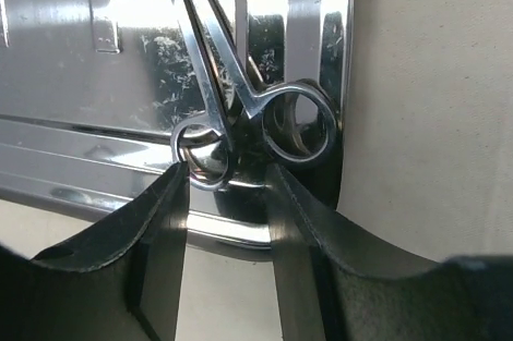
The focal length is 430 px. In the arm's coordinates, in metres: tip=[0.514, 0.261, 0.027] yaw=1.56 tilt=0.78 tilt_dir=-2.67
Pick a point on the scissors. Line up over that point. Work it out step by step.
Scissors: at (199, 14)
Going straight down, the gripper lands at: (232, 170)
Error right in the image: about -0.011 m
Error up in the image: about 0.055 m
Image right, in the arm's axes = (cos(yaw), sin(yaw)) = (cos(1.56), sin(1.56)) = (0.011, 1.000)
Image up, in the arm's axes = (-sin(yaw), cos(yaw)) = (-1.000, 0.011)
Move = error right * image right + error up * image up = -0.011 * (0.011, 1.000) + 0.055 * (-1.000, 0.011) = (-0.055, -0.010) m
New position = tip + move = (0.514, 0.261) + (-0.055, -0.010) = (0.459, 0.251) m
Length of the move = sqrt((-0.055)^2 + (-0.010)^2) = 0.056 m
Lined up before moving (within 0.02 m)? 0.056 >= 0.02, so no
